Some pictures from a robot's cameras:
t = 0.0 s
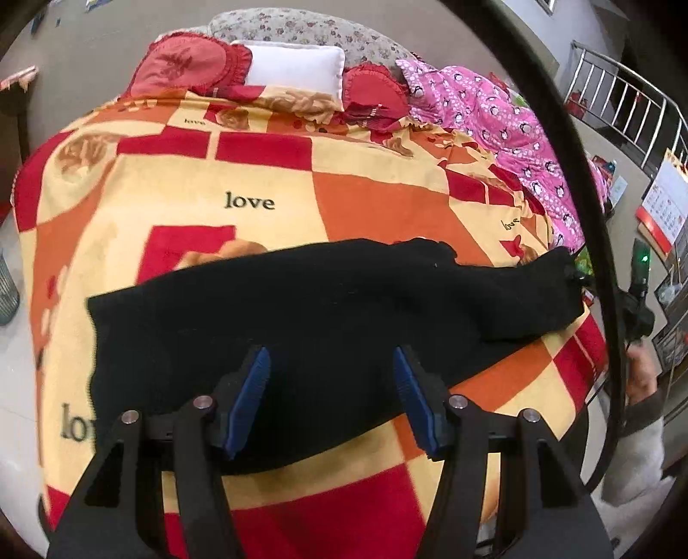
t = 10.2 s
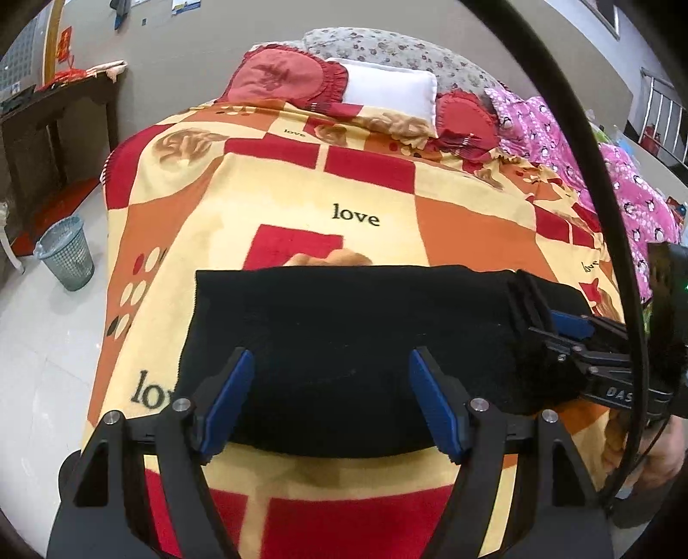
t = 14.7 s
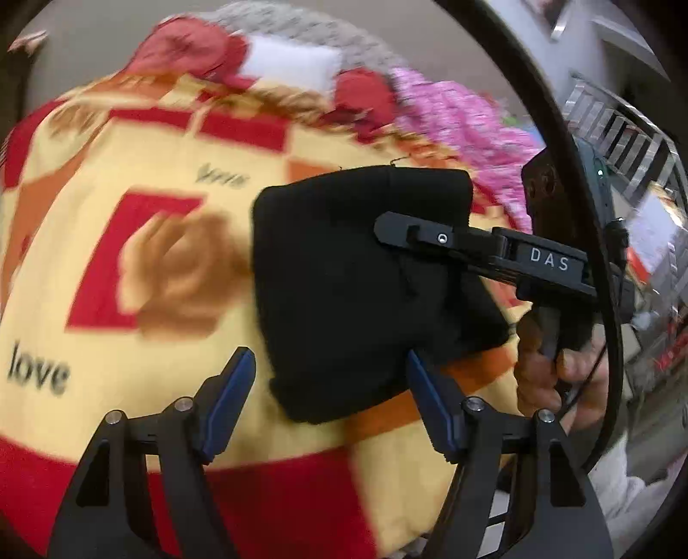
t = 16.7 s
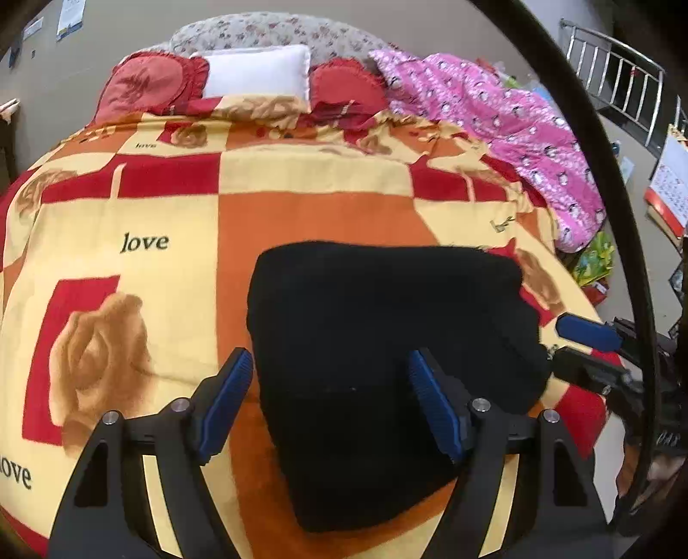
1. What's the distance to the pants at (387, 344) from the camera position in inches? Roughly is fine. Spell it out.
Five inches.
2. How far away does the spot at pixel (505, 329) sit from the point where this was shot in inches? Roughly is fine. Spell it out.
Six inches.
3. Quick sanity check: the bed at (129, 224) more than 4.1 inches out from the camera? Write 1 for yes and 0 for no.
1
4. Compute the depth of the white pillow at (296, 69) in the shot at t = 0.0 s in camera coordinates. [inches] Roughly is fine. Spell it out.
Twenty-five inches.
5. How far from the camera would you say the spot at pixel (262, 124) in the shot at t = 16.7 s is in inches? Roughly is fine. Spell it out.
Twenty-four inches.
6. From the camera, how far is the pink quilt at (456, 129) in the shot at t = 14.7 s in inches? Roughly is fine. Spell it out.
Forty-one inches.
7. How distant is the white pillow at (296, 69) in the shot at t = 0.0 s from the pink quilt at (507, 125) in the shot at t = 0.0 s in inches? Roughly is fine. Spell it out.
Thirty-five inches.
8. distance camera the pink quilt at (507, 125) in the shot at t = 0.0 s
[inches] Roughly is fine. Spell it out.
Thirty-two inches.
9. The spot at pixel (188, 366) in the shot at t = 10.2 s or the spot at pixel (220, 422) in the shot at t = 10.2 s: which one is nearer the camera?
The spot at pixel (220, 422) in the shot at t = 10.2 s.
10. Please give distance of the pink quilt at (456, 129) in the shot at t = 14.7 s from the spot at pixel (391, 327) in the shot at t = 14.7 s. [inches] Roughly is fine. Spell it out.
Fifty-two inches.
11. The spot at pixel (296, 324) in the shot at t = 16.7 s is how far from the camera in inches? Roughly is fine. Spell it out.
Five inches.
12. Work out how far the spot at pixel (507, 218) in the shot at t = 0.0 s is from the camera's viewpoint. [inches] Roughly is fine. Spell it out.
Nineteen inches.
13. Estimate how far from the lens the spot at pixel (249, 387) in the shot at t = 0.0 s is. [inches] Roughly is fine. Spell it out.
Three inches.
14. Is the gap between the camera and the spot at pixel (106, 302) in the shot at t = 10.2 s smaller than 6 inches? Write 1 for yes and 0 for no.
0
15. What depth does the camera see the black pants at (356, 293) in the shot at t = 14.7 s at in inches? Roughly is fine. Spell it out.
Six inches.
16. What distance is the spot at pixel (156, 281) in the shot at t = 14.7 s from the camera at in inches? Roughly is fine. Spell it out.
Six inches.
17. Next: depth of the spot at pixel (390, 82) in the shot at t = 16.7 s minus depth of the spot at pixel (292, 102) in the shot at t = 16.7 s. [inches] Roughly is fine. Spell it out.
Four inches.
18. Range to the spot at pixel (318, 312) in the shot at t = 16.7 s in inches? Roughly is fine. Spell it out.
Five inches.
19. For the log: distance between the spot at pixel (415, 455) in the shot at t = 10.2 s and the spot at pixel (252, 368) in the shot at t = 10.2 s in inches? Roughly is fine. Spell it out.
Four inches.
